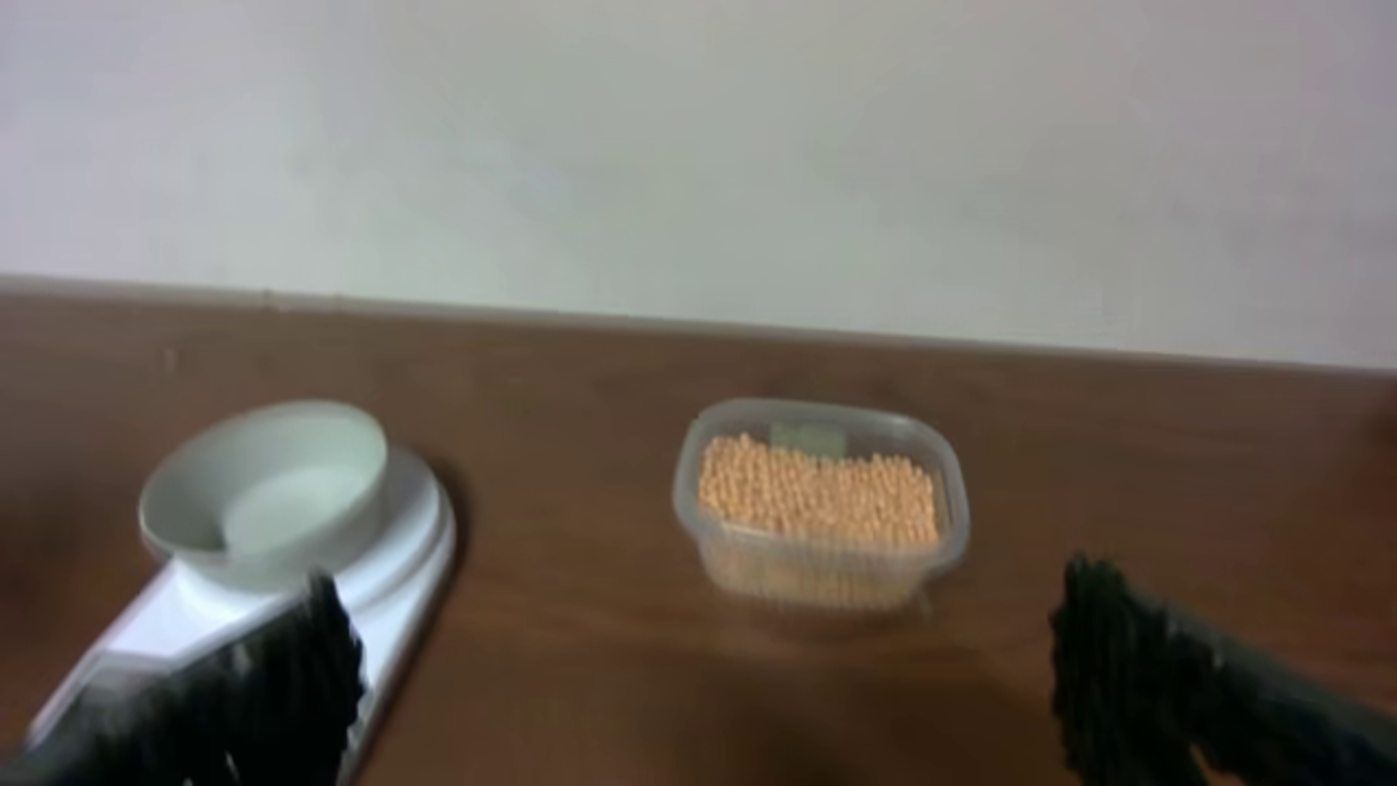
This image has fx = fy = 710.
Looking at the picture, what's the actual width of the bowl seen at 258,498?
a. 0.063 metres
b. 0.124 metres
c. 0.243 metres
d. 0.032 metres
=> b
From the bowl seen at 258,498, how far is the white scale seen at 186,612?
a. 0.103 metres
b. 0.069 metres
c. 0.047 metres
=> b
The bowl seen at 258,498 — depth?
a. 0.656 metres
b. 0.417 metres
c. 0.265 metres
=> b
